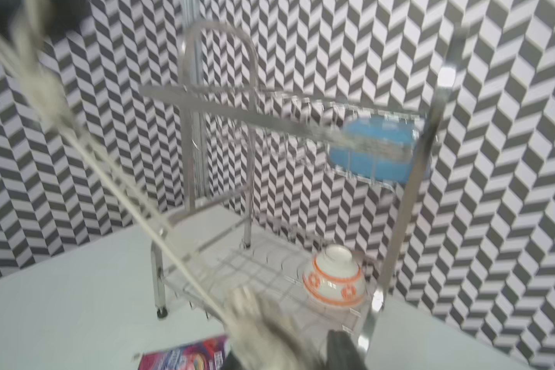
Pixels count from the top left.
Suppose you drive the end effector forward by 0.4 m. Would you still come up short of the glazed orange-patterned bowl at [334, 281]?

no

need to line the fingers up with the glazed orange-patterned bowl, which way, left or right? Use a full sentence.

Compared with the jaws, the glazed orange-patterned bowl is off to the right.

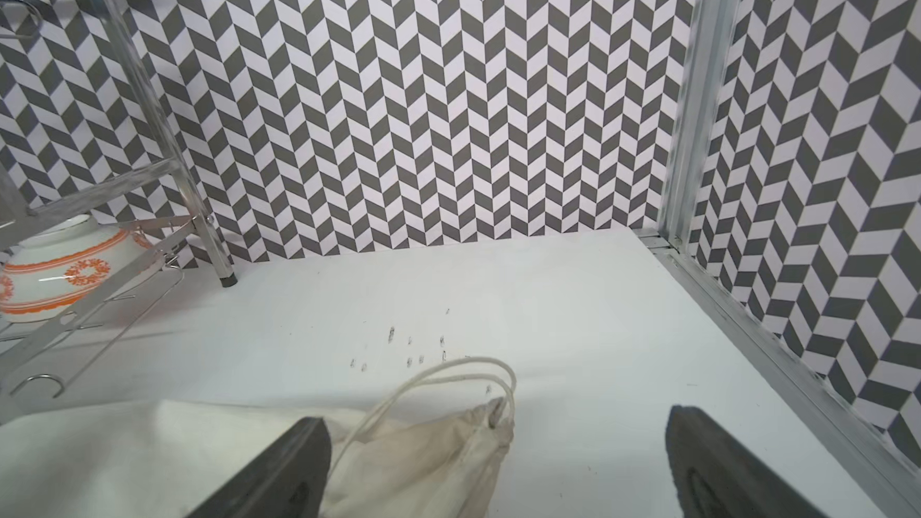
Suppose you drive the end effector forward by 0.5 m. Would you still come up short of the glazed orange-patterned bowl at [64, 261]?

no

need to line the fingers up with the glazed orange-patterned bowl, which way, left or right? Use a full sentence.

Compared with the jaws, the glazed orange-patterned bowl is off to the left.

